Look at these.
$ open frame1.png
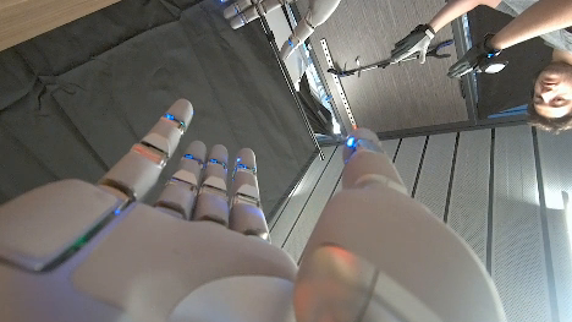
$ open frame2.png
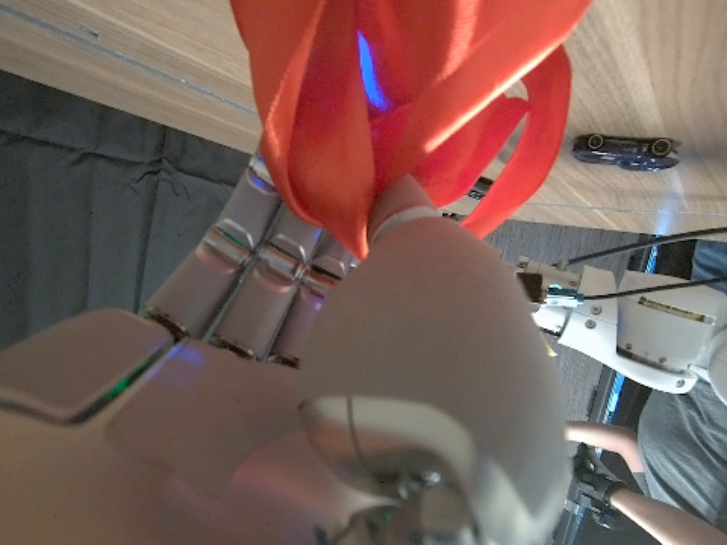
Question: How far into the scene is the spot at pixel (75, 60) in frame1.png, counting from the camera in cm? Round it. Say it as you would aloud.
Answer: fifty-nine centimetres

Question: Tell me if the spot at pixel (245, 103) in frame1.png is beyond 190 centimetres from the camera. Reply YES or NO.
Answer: NO

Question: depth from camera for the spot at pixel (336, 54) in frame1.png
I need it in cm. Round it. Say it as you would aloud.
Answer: two hundred twelve centimetres

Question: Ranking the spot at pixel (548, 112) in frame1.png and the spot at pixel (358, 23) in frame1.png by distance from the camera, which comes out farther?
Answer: the spot at pixel (358, 23) in frame1.png

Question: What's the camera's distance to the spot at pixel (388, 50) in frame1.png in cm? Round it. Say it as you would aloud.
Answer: one hundred ninety-nine centimetres

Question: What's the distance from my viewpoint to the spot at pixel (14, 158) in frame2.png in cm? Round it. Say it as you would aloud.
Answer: fifty-one centimetres

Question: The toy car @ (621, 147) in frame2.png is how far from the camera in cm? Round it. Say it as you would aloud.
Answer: twenty-eight centimetres

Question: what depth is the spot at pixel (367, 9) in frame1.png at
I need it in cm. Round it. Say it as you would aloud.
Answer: one hundred eighty-eight centimetres

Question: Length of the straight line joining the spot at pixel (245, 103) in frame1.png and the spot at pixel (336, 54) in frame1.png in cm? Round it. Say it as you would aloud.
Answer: one hundred thirty-six centimetres

